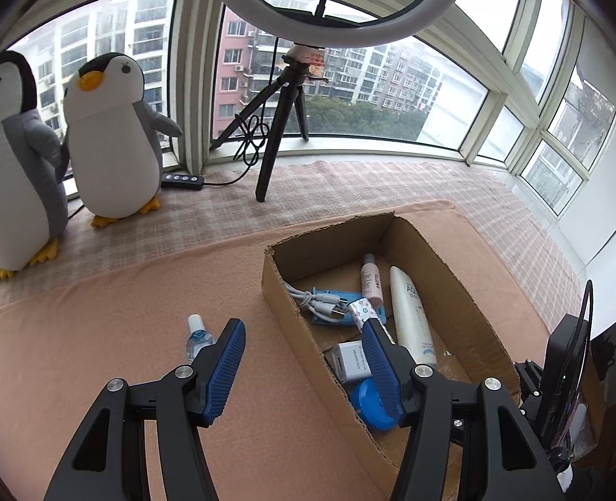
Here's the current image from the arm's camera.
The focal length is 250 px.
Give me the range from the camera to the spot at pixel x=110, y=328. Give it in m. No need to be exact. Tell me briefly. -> The estimated depth of the spot at pixel x=110, y=328 from the camera is 0.17 m.
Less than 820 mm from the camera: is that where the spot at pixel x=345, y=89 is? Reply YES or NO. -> YES
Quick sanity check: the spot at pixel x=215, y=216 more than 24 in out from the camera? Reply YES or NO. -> NO
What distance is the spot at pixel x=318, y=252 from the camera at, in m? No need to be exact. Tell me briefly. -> From the viewpoint of this photo, the spot at pixel x=318, y=252 is 0.24 m away.
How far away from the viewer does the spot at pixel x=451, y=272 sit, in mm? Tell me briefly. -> In camera coordinates, the spot at pixel x=451, y=272 has a depth of 227 mm.
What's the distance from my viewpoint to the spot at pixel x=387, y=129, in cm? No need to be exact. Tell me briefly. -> Measured from the camera, the spot at pixel x=387, y=129 is 54 cm away.
